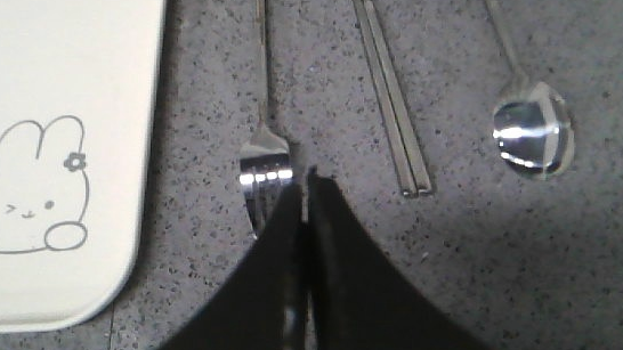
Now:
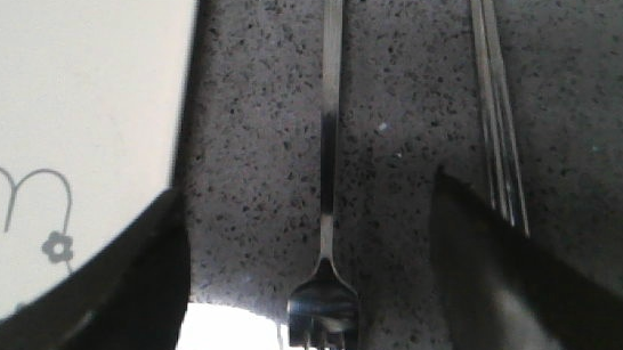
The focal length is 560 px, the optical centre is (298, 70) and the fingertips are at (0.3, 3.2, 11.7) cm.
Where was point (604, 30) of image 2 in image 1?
out of view
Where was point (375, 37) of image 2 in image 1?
[289, 5]
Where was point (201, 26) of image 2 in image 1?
[170, 18]
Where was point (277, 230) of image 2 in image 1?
[232, 127]
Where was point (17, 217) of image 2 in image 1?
[45, 148]
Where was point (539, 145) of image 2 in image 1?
[404, 48]
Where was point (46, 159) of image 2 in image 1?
[64, 110]
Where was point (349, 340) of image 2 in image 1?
[284, 169]
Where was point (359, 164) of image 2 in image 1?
[285, 79]
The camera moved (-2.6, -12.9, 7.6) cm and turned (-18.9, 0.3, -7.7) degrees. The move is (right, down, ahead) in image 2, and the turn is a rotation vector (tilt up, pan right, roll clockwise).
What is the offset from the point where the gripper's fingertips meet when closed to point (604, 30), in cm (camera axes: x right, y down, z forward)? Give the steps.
Same point in image 1: out of view, so can't triangulate
Estimated depth ≈ 21.8 cm
Right of the camera ≈ 11.7 cm
Down from the camera ≈ -1.5 cm
Offset = (right, down, depth) - fingertips = (11.7, -1.5, 21.8) - (0.3, 3.2, 11.7) = (11.4, -4.7, 10.1) cm
If I closed now, would that point be between the fingertips? no
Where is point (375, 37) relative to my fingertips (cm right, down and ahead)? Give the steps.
Same point in image 1: (289, 5)
Lens distortion: small
Without the rotation = (289, 5) rotated by (18.9, -0.3, 7.7) degrees = (308, -198)
Parallax in y = -198 - 37 = -235 px
Pixels from centre = -198 - 70 = -268 px
Depth = (focal length * move down - pixels from centre * move ahead) / parallax = (560 * (-12.9) - (-268) * 7.6) / (-235) = (-7224 - (-2036.8)) / (-235) = -5187.2 / (-235) = 22.1 cm
Right of the camera = (x - centre x) * depth / focal length = (375 - 298) * 22.1 / 560 = 3.0 cm
Down from the camera = (y - centre y) * depth / focal length = (37 - 70) * 22.1 / 560 = -1.3 cm
Offset = (right, down, depth) - fingertips = (3.0, -1.3, 22.1) - (0.3, 3.2, 11.7) = (2.7, -4.5, 10.4) cm
If I closed now, would that point be between the fingertips? no
